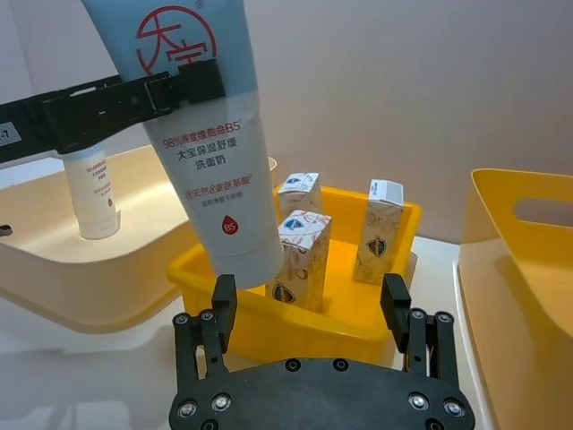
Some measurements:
the small white floral-printed carton near (385,210) - width: 3.3 centimeters
depth to the low yellow plastic crate near (273,331): 25.8 centimeters
the small white floral-printed carton near (385,210) length: 11.0 centimeters
